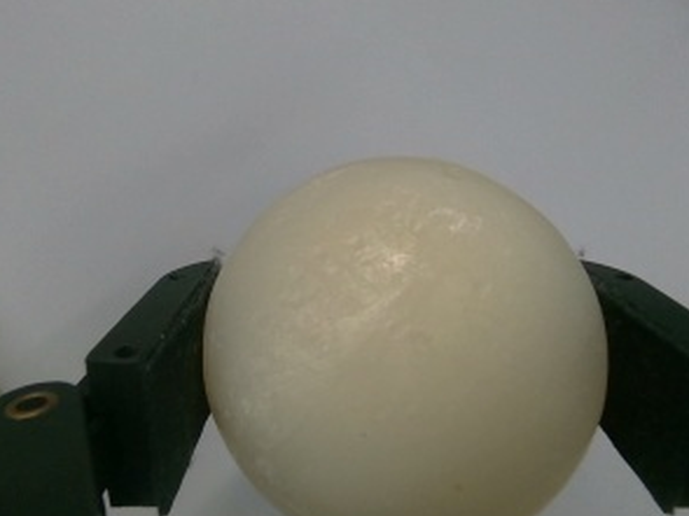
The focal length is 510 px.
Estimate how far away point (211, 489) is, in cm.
15.7
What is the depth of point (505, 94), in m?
0.23
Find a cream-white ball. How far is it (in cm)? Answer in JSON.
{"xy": [405, 342], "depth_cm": 6.9}
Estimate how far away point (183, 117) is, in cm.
22.0
